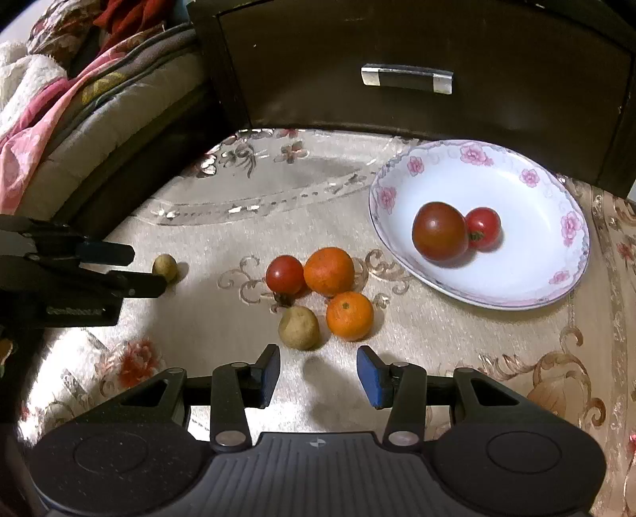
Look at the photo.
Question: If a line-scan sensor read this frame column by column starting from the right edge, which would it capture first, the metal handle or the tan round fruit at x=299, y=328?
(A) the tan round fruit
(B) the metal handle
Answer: (B)

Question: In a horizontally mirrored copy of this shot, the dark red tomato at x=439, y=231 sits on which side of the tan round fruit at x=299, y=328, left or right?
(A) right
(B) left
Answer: (B)

